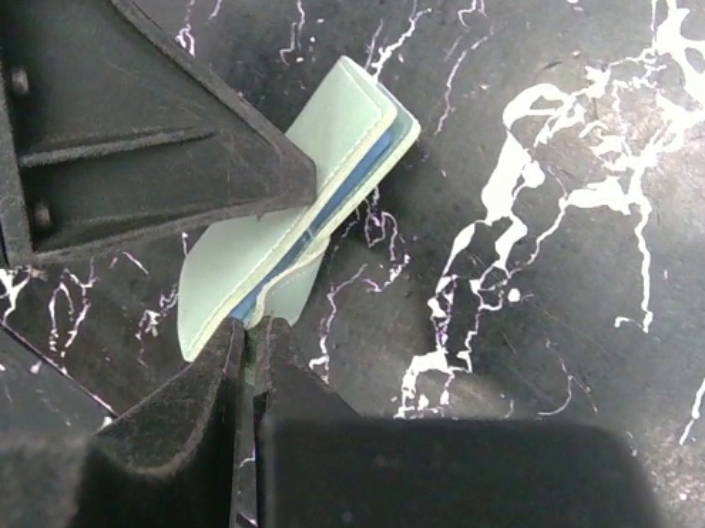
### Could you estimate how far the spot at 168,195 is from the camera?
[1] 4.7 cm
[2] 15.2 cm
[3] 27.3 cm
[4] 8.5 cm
[2] 15.2 cm

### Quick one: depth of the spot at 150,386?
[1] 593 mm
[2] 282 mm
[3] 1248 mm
[2] 282 mm

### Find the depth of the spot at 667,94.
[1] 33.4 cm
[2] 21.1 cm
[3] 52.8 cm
[2] 21.1 cm

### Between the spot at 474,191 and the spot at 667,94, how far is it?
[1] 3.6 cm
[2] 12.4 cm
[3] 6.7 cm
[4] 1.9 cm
[3] 6.7 cm

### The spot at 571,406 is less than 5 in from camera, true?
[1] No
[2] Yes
[1] No

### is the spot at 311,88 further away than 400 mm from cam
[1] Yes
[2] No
[2] No

